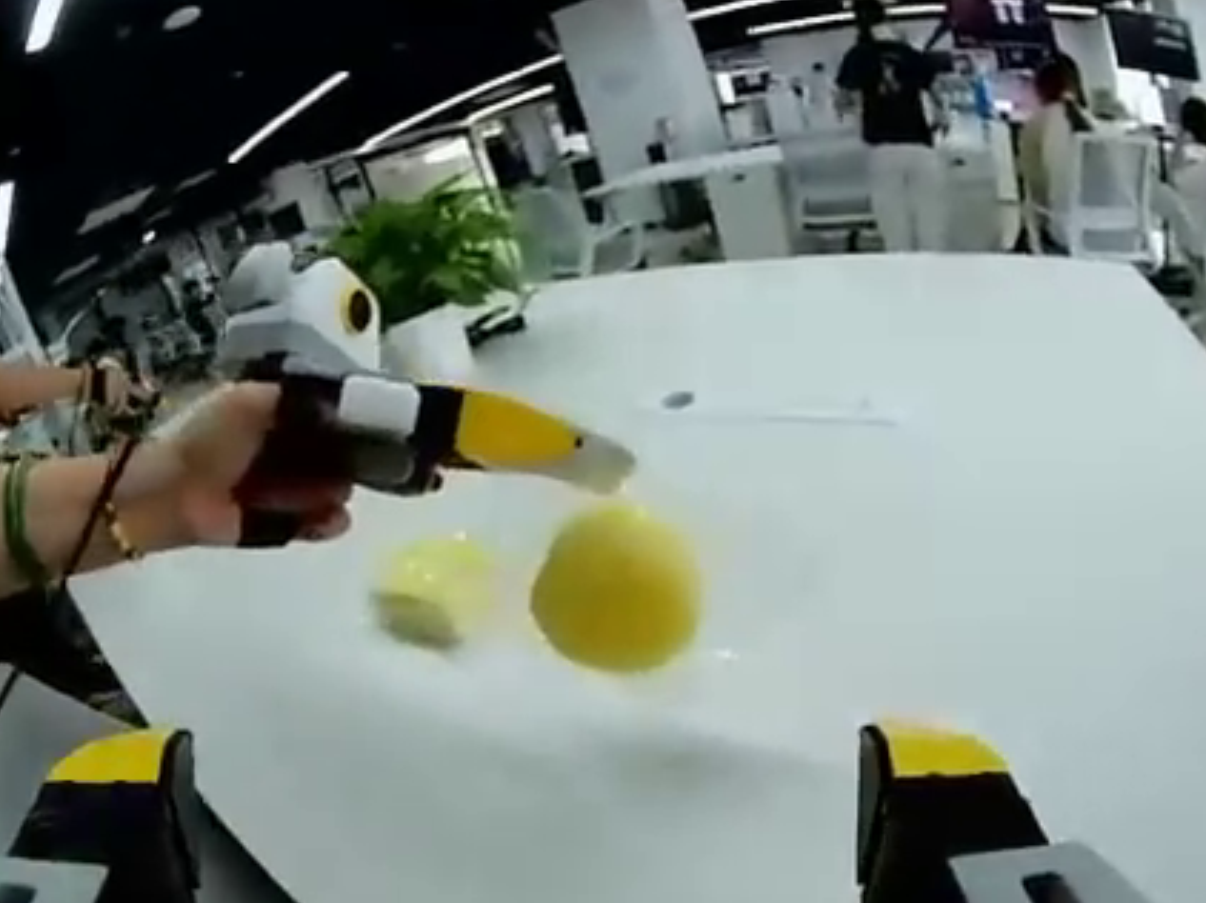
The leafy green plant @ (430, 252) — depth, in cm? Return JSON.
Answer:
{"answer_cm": 85.5}
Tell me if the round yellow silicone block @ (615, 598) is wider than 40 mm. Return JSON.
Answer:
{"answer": true}
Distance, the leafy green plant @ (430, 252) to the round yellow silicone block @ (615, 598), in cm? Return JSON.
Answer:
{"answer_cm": 74.3}
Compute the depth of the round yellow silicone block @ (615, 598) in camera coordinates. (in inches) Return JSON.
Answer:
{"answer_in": 9.6}
